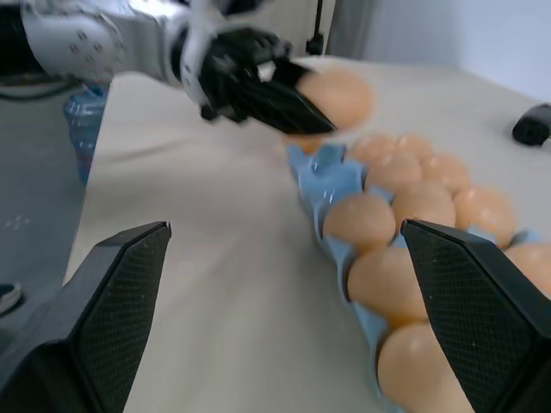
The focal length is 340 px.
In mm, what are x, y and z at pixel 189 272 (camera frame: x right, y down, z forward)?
(-51, 42, 215)

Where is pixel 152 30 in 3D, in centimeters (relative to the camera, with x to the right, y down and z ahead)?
(-8.4, -12.5, 24.1)

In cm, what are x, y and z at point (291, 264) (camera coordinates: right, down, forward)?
(1.4, 4.0, 22.9)

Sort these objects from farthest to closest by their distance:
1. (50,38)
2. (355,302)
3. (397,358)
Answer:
(50,38), (355,302), (397,358)

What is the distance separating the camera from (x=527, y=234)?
22.9 cm

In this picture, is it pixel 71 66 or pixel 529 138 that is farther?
pixel 529 138

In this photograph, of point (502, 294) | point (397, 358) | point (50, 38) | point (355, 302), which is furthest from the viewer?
point (50, 38)

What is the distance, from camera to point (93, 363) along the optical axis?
5.8 cm

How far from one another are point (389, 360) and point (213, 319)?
0.094 m

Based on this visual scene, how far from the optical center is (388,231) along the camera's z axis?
0.203 metres

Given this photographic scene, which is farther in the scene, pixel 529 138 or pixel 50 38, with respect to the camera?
pixel 529 138

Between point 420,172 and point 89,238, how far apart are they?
0.243 m

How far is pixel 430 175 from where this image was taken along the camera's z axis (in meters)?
0.267

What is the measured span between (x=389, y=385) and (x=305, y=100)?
0.159 m

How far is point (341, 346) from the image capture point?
18.3cm

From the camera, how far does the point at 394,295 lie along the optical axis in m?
0.163

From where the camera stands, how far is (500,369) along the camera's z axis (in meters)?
0.063

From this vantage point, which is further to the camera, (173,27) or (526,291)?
(173,27)

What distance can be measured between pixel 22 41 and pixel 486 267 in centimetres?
29.2

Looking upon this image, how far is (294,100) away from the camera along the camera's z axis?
210mm

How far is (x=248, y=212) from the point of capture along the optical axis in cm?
26.9

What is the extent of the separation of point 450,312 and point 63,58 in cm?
27.8
